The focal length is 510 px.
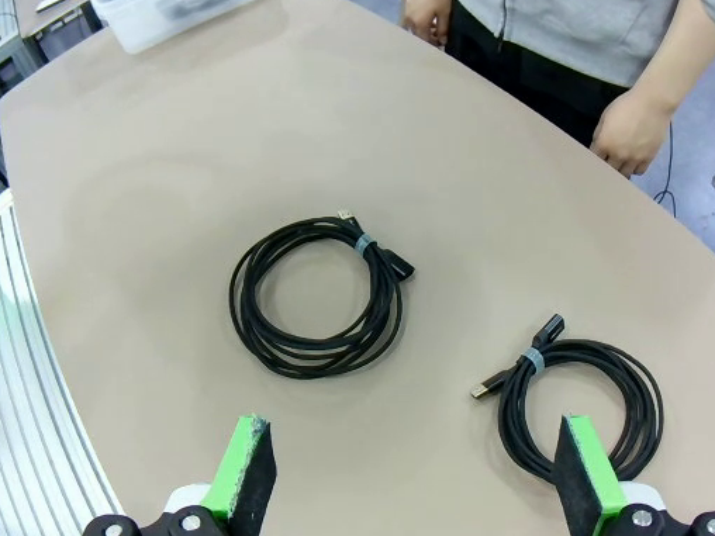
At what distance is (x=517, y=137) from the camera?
54.6 cm

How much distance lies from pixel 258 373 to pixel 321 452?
0.294ft

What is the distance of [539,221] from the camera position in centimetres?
47.8

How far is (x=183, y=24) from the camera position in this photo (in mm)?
754

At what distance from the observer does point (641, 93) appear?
53.6 cm

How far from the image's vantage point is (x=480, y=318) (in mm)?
429

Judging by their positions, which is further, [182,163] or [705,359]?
[182,163]

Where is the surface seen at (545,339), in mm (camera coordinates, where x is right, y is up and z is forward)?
(153, -58, 390)

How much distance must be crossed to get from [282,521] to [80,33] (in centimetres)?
334.2

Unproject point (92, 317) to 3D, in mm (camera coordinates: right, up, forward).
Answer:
(-277, -47, 477)

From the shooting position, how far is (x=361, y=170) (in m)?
0.54

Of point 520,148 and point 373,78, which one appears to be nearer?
point 520,148

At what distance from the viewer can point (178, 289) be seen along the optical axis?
48.2 cm

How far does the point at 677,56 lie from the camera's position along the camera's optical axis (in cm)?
48.0

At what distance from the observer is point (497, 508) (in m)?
0.34

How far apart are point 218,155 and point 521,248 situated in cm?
36.0

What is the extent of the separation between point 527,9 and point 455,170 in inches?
11.13

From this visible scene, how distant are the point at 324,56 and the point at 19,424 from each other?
66.7 centimetres

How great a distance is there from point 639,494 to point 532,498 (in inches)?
11.39

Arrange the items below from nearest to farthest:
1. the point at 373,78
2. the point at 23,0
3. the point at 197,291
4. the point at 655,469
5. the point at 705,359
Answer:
the point at 655,469 < the point at 705,359 < the point at 197,291 < the point at 373,78 < the point at 23,0

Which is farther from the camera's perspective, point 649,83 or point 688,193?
point 688,193

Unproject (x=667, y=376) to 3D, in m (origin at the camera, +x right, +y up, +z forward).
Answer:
(0.270, -0.091, 0.377)

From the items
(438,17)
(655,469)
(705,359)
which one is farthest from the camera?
(438,17)
